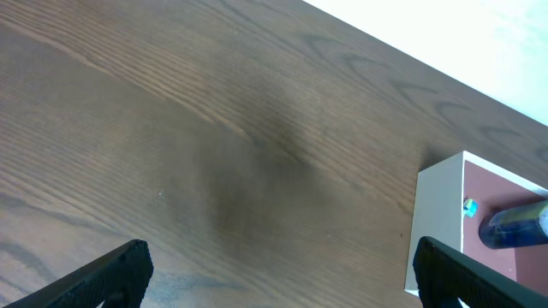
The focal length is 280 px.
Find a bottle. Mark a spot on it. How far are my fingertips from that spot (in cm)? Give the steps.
Where the fingertips would meet: pixel (273, 252), depth: about 9.5 cm
Bottle: pixel (516, 228), depth: about 36.9 cm
Ahead = object depth - fingertip depth = 36.9 - 9.5 = 27.4 cm
Right of the fingertips: about 32.3 cm
Down from the fingertips: about 6.5 cm
Distance = sqrt(ahead^2 + right^2 + down^2) = sqrt(27.4^2 + 32.3^2 + 6.5^2) = 42.9 cm
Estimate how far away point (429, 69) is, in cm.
57.8
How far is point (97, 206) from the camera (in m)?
0.321
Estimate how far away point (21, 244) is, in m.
0.289
